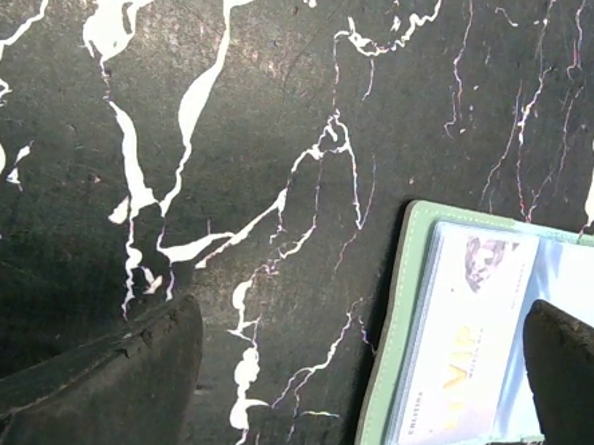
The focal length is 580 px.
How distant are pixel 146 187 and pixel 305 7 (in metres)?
0.071

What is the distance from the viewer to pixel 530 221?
0.800 feet

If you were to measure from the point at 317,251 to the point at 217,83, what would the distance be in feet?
0.207

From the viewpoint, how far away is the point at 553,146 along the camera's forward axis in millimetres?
240

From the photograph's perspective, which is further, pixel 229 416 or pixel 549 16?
pixel 549 16

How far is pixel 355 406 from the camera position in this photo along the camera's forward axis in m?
0.218

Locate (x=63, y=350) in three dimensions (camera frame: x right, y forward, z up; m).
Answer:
(-0.063, 0.165, -0.035)

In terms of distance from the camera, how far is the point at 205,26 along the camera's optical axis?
16.5 centimetres

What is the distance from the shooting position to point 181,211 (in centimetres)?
17.2

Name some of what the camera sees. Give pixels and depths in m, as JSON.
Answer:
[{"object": "card holder", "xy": [502, 324], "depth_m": 0.233}, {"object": "table", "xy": [146, 116], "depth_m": 0.162}]

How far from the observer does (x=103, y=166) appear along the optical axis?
16.0cm

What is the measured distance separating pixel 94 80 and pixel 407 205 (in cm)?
11.1

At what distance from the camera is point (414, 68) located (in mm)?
199

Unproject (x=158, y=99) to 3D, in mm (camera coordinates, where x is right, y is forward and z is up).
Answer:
(-37, 163, 33)

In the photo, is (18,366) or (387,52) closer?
(18,366)

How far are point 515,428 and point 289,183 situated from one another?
163mm

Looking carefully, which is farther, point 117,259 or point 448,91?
point 448,91

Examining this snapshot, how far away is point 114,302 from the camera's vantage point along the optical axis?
0.169 m
